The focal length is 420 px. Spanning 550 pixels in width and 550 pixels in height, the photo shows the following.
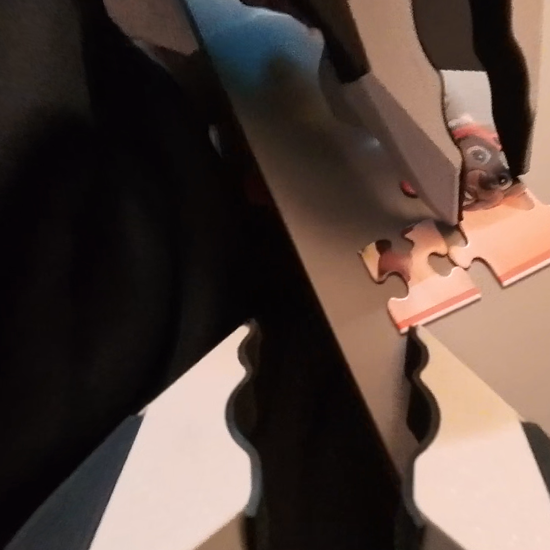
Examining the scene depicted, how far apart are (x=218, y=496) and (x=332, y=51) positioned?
126 millimetres

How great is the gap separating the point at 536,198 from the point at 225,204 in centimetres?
13.6

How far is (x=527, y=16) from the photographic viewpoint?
14.5 cm

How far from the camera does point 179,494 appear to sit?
0.231ft

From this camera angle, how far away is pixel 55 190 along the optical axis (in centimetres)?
16.9

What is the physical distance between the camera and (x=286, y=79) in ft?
0.720

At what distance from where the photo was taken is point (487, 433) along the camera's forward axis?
0.076 meters

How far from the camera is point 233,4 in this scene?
0.823ft

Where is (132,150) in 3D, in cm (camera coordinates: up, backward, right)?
(5.1, -21.5, -6.1)

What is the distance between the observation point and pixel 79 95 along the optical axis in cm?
18.3

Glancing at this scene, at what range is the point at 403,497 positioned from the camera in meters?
0.065

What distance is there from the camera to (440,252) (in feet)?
0.534

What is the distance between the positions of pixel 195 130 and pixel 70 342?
0.128m

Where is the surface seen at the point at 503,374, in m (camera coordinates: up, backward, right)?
(-0.036, -0.135, 0.082)

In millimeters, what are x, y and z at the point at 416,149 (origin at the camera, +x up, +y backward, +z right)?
(39, -146, 49)
